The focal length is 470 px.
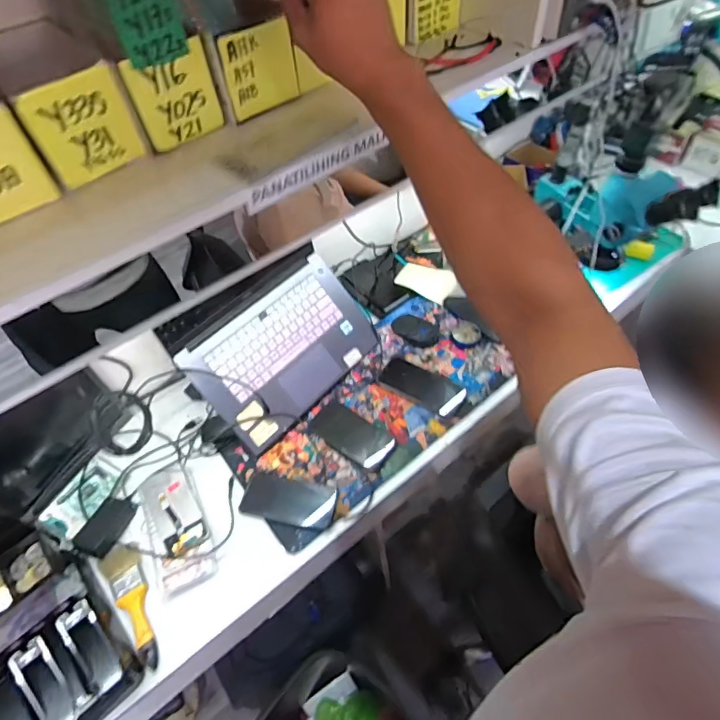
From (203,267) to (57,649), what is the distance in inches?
37.42

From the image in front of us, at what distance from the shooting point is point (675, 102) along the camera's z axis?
1.17 metres

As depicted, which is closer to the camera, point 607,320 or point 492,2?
point 607,320

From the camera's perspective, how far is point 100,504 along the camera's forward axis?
2.687ft

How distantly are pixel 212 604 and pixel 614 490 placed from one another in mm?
674

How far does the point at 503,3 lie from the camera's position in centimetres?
59.2

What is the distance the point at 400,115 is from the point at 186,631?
74.7 centimetres

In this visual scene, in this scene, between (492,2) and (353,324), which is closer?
(492,2)

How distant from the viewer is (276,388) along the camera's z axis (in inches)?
34.57

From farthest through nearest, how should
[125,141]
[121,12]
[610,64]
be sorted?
1. [610,64]
2. [125,141]
3. [121,12]

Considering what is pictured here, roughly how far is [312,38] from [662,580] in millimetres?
422

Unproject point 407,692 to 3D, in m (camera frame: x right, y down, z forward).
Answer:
(0.127, 0.878, 1.233)

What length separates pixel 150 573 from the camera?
29.33 inches

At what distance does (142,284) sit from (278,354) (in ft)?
1.35

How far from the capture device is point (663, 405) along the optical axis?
109.6cm

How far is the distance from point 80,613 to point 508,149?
133.7 centimetres

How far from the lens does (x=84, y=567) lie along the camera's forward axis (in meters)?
0.75

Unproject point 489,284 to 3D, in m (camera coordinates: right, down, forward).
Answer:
(0.104, -0.060, 0.373)

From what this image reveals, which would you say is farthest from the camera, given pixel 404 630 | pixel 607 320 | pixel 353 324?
pixel 404 630

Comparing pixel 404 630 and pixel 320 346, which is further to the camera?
pixel 404 630

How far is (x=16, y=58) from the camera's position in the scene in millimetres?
508

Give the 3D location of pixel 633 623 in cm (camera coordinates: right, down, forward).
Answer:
(11.8, 11.3, 20.1)

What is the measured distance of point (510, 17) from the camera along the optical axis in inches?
23.16
